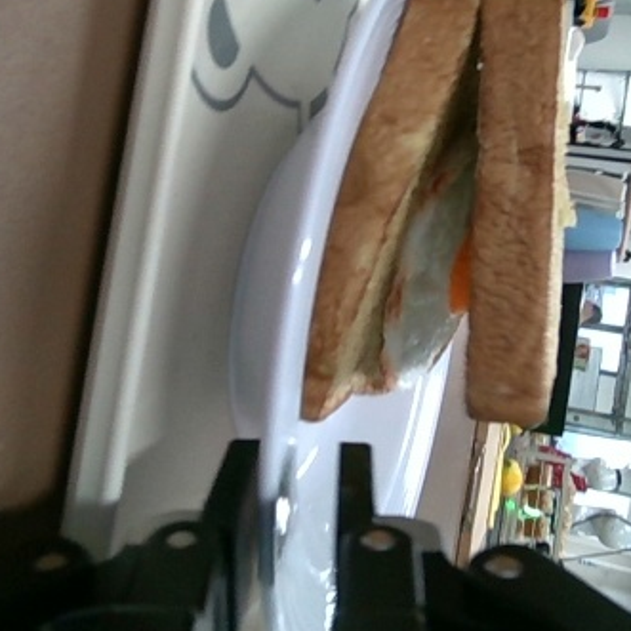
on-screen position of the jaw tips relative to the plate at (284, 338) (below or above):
below
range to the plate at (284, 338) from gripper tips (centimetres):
4.4
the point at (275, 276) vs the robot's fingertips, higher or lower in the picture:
higher
